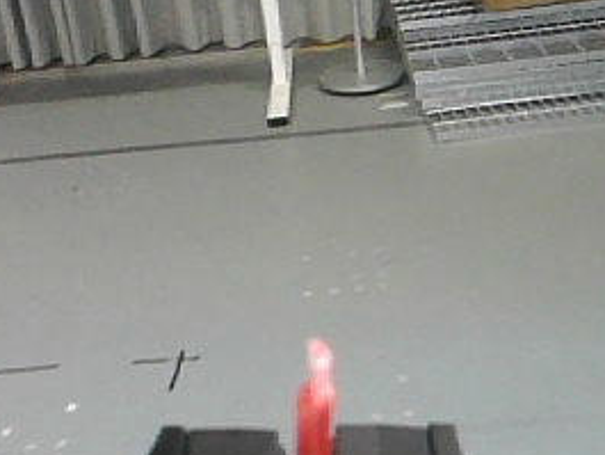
**how far away is the surface at column 202, row 309 from the camera in this shot
[m]**
2.25 m

**how far away is the surface at column 83, row 220 from the camera in this shot
[m]**
2.70 m

**how far away is the surface at column 60, row 405 from the camera in this shot
[m]**
2.00 m

**how far away is the surface at column 542, row 188 from the camera in this shot
[m]**
2.58 m

**how far away is the surface at column 30, row 56 from the camera in this shot
[m]**
3.79 m

**how far away is the surface at column 23, row 307 from the camera in this shot
[m]**
2.35 m

**Could you work out the distance between the surface at column 181, row 58 and the surface at column 542, row 188 (m)?**
1.62 m

**What is the distance between the camera and the surface at column 181, row 58 (m)?**
3.79 m

